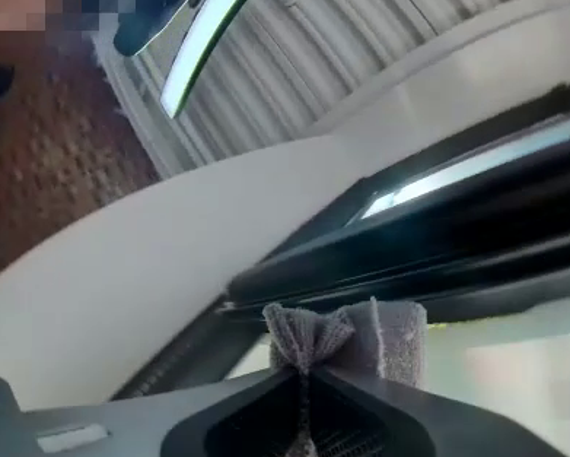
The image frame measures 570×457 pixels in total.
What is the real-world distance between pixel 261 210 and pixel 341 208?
0.348 m

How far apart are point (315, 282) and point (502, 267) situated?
6.51 inches

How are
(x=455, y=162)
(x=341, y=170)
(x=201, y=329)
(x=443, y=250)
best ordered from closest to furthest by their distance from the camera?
(x=443, y=250) → (x=201, y=329) → (x=455, y=162) → (x=341, y=170)

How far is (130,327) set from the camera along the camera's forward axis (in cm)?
33.7

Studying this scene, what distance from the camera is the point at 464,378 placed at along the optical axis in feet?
0.332

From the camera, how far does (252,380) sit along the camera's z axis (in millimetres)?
81

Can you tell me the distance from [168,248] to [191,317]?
15.1cm

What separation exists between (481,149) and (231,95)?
174.9 cm

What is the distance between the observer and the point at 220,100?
177.2 centimetres

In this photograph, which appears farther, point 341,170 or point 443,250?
point 341,170

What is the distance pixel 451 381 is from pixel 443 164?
93.9 cm

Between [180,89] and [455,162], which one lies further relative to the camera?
[180,89]

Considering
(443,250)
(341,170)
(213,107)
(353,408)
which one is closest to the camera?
(353,408)

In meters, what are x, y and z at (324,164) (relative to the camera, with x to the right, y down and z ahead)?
(0.169, -0.286, 0.959)

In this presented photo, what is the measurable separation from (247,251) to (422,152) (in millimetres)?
839

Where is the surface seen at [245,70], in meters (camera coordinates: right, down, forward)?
(-0.312, -1.184, 1.518)

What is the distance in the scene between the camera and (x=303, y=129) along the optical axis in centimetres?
147.6

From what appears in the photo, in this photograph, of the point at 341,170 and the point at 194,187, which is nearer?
the point at 194,187

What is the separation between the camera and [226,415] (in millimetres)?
55

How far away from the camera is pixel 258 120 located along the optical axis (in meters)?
1.659

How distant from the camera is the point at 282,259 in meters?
0.281

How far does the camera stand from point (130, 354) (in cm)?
31.5

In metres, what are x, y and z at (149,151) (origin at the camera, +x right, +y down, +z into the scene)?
(-1.242, -0.729, 1.879)
